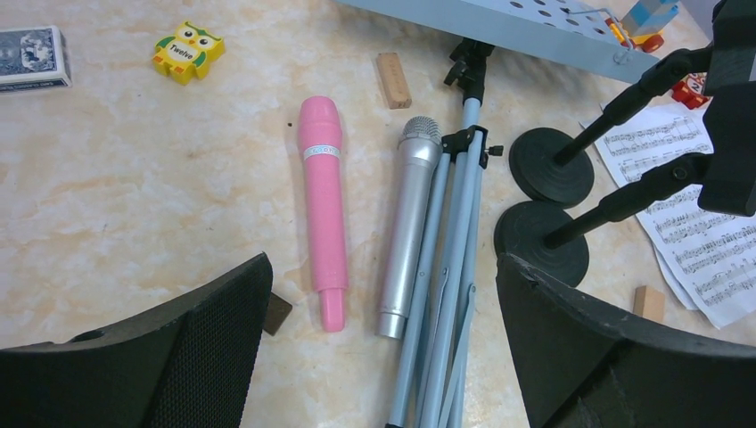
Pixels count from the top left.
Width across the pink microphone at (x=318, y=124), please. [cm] 3.3 centimeters
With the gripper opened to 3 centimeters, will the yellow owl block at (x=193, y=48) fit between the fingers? No
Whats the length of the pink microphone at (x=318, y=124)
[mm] 231 millimeters
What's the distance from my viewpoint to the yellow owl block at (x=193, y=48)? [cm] 41.6 centimeters
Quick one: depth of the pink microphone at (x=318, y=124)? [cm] 38.4 centimeters
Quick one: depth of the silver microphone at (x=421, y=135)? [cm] 39.9 centimeters
